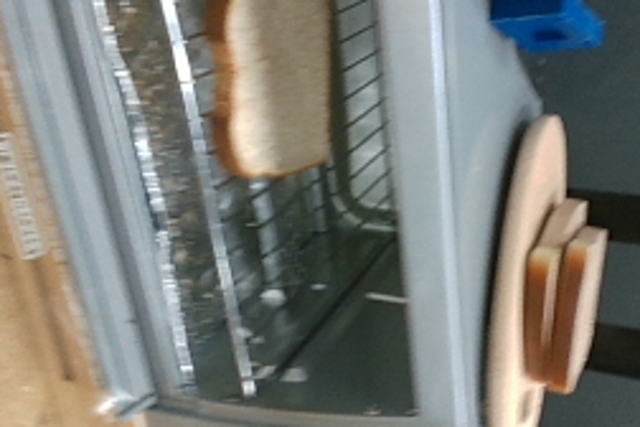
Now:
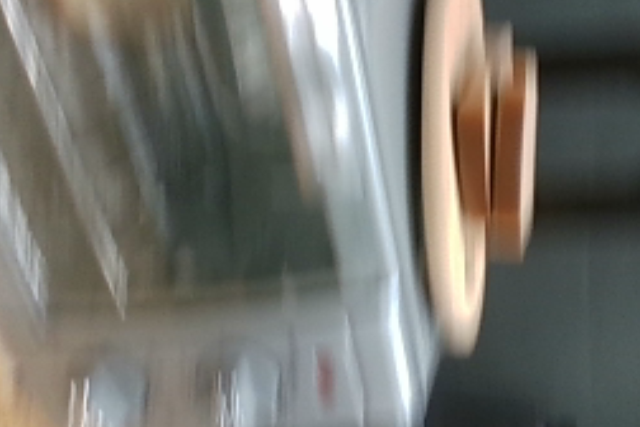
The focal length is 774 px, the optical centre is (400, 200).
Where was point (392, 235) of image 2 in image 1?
[458, 388]
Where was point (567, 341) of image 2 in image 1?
out of view
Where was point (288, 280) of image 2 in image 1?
[370, 408]
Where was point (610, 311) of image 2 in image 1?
out of view
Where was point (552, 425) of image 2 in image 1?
out of view
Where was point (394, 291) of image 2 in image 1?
out of view
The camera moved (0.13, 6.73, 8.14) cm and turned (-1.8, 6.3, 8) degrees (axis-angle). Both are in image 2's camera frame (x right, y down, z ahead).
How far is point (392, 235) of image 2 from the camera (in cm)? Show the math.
In image 1: (458, 388)
Lens distortion: small
With the camera's turn undone = (458, 388) rotated by (1.8, -6.3, -8) degrees = (397, 358)
Shift in y = 358 - 235 = 123 px
Pixels from centre = 358 - 200 = 158 px
Depth = (focal length * move down - pixels from centre * move ahead) / shift = (774 * 6.73 - 158 * 8.14) / 123 = (5209.02 - 1286.12) / 123 = 3922.9 / 123 = 31.9 cm
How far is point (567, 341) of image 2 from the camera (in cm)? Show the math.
In image 1: out of view, so can't triangulate
Depth by eye ≈ 70.9 cm
